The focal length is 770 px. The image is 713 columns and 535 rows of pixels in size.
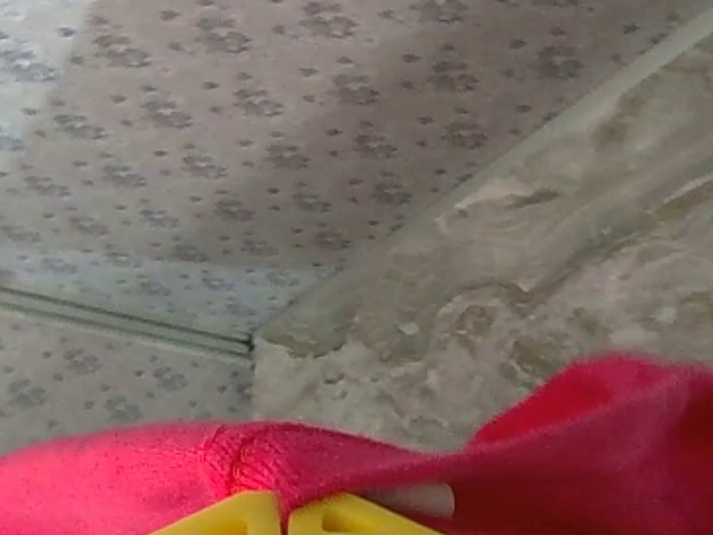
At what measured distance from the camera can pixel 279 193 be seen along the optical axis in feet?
2.663

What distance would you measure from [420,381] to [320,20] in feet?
1.185

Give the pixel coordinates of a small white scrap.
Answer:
(422, 500)

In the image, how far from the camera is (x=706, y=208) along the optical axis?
21.79 inches

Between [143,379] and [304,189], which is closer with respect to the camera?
[304,189]

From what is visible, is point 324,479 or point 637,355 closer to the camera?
point 324,479

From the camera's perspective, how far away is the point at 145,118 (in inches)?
27.15

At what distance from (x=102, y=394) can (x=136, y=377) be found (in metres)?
0.054

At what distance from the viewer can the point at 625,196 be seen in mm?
612

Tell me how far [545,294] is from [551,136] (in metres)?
0.144

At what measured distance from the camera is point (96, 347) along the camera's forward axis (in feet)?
3.353

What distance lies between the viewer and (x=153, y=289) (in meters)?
0.999

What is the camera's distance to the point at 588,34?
62.8 cm

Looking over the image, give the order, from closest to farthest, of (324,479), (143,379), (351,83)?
1. (324,479)
2. (351,83)
3. (143,379)

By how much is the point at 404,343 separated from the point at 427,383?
0.058 metres

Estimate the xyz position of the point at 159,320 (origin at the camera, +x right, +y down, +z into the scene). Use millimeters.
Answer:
(-284, 76, 1083)

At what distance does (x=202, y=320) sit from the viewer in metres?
1.095

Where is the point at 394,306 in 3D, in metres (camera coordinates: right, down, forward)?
(0.039, 0.041, 0.829)
